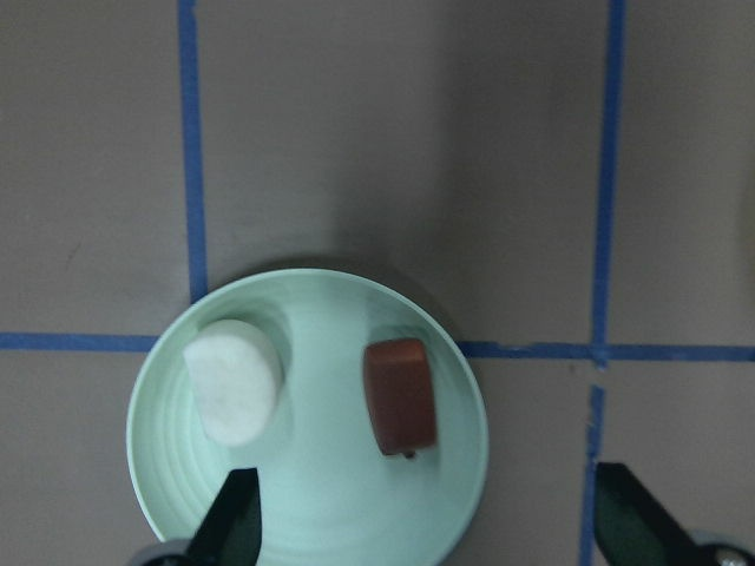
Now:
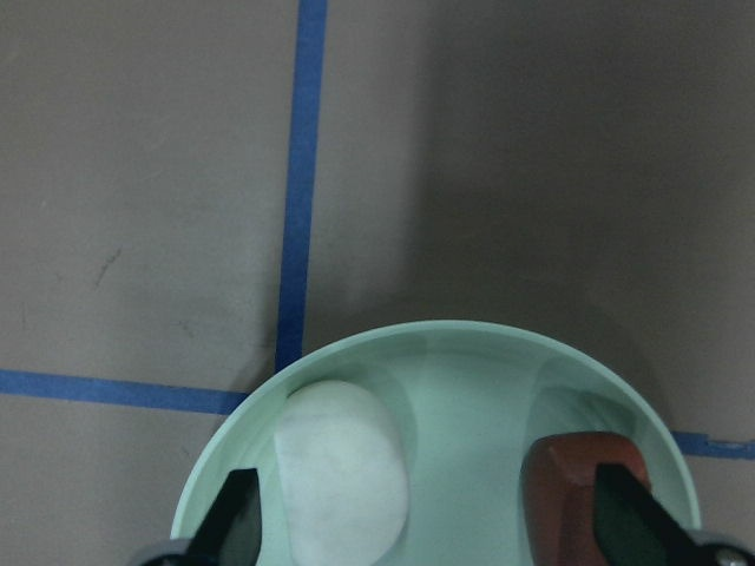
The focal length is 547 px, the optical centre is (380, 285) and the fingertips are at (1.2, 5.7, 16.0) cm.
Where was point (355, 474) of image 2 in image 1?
[237, 371]
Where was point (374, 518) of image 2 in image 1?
[253, 400]
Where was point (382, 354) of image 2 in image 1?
[259, 300]
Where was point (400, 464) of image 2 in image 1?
[266, 363]
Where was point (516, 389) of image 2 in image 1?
[355, 321]
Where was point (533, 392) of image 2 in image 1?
[366, 322]
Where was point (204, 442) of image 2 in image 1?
[142, 362]
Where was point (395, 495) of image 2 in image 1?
[265, 384]
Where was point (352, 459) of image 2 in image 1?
[234, 361]
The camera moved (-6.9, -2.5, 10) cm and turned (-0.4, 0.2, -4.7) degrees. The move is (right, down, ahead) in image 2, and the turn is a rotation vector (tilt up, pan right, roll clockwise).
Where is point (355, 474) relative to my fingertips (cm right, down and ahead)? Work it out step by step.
In image 1: (237, 371)
Lens distortion: small
Without the rotation = (237, 371) rotated by (0.4, -0.2, 4.7) degrees = (229, 355)
Disparity in x = 229 - 355 = -126 px
Pixels from centre = 229 - 380 = -151 px
Depth = (focal length * move right - pixels from centre * move ahead) / disparity = (547 * (-6.9) - (-151) * 10) / (-126) = (-3774.3 - (-1510)) / (-126) = -2264.3 / (-126) = 18.0 cm
Right of the camera = (x - centre x) * depth / focal length = (355 - 380) * 18.0 / 547 = -0.8 cm
Down from the camera = (y - centre y) * depth / focal length = (474 - 285) * 18.0 / 547 = 6.2 cm
From the fingertips = (right, down, depth) - fingertips = (-0.8, 6.2, 18.0) - (1.2, 5.7, 16.0) = (-2.0, 0.5, 2.0) cm
Is that point where the fingertips would close? no
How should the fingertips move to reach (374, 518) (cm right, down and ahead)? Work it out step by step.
In image 1: (253, 400)
Lens distortion: small
Without the rotation = (253, 400) rotated by (0.4, -0.2, 4.7) degrees = (242, 385)
Disparity in y = 385 - 518 = -133 px
Pixels from centre = 385 - 285 = 100 px
Depth = (focal length * move down - pixels from centre * move ahead) / disparity = (547 * (-2.5) - 100 * 10) / (-133) = (-1367.5 - 1000) / (-133) = -2367.5 / (-133) = 17.8 cm
Right of the camera = (x - centre x) * depth / focal length = (374 - 380) * 17.8 / 547 = -0.2 cm
Down from the camera = (y - centre y) * depth / focal length = (518 - 285) * 17.8 / 547 = 7.6 cm
From the fingertips = (right, down, depth) - fingertips = (-0.2, 7.6, 17.8) - (1.2, 5.7, 16.0) = (-1.4, 1.9, 1.8) cm
Is that point where the fingertips would close? no
